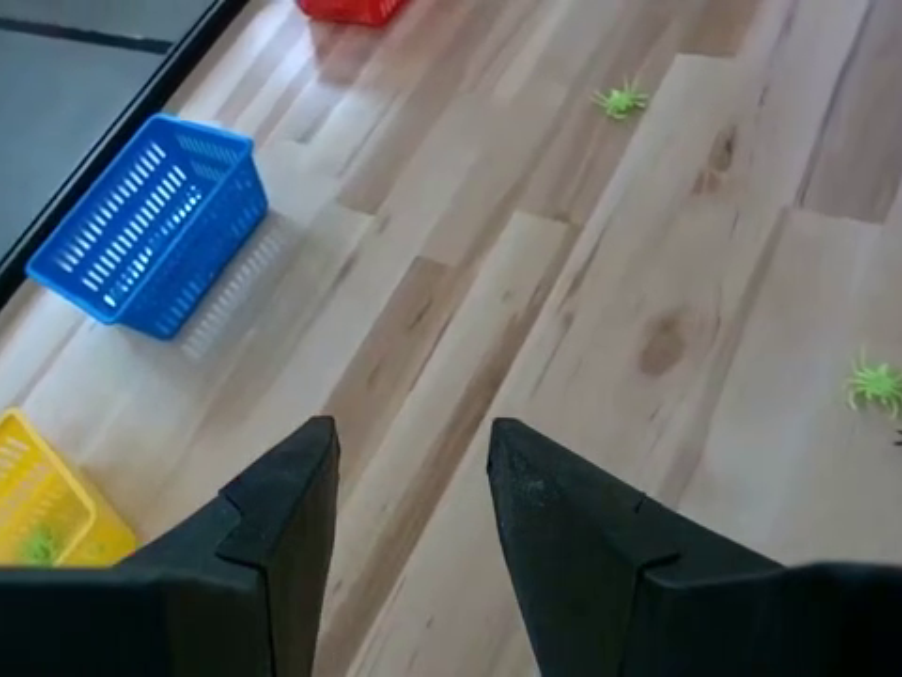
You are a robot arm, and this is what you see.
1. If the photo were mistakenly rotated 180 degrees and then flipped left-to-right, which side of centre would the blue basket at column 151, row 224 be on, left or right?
left
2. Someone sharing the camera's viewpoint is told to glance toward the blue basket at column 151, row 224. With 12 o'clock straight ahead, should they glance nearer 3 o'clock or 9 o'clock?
9 o'clock
